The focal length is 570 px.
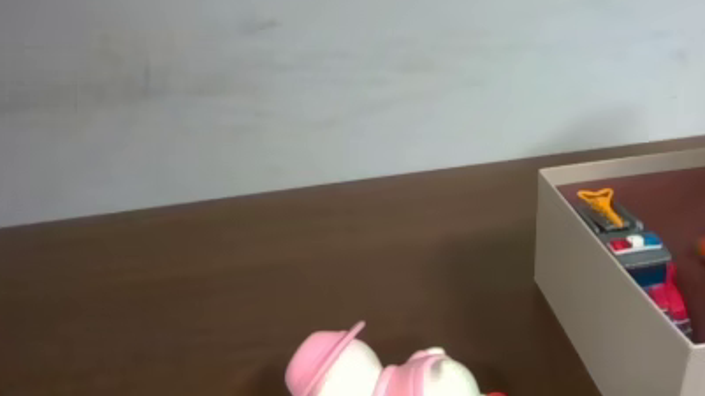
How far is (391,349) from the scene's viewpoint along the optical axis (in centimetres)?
37.6

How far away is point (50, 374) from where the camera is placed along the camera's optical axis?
405 millimetres

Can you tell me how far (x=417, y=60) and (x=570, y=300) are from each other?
1.076 ft

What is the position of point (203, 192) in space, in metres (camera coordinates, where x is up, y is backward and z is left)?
(0.005, -0.639, 0.157)

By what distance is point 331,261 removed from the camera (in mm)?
491

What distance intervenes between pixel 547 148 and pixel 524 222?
0.170 m

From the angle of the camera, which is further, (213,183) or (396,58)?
(213,183)

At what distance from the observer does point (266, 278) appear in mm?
478

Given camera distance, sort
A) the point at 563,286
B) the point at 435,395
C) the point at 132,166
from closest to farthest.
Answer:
the point at 435,395
the point at 563,286
the point at 132,166

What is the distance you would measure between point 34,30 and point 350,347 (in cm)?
44.9

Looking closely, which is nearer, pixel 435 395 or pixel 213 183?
pixel 435 395

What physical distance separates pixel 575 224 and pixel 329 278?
21.1 centimetres

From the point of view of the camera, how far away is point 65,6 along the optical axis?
558 mm

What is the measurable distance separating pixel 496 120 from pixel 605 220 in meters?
0.291

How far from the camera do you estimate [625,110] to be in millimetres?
628

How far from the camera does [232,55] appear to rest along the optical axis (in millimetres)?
582

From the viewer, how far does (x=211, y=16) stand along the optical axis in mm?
567

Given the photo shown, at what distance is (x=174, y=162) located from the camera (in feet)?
2.045

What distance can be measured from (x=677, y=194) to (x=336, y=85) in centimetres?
34.5

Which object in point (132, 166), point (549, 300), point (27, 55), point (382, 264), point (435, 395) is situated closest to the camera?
point (435, 395)

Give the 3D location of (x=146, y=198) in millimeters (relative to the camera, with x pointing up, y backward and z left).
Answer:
(-1, -637, 214)

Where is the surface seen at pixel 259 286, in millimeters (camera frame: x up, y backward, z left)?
(-71, -471, 74)
